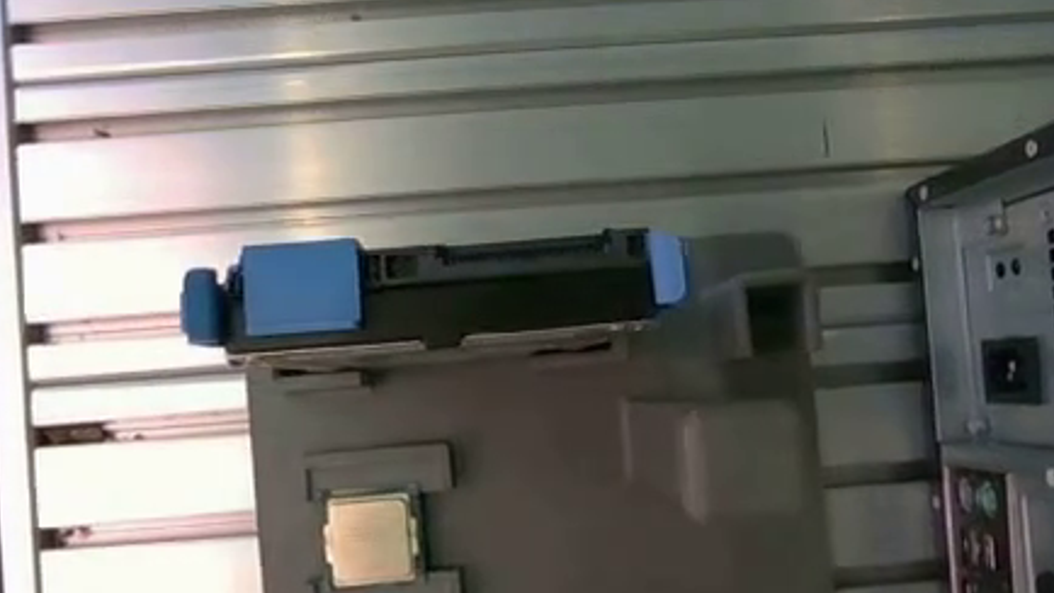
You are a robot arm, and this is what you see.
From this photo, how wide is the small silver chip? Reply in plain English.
I'd put it at 34 mm.
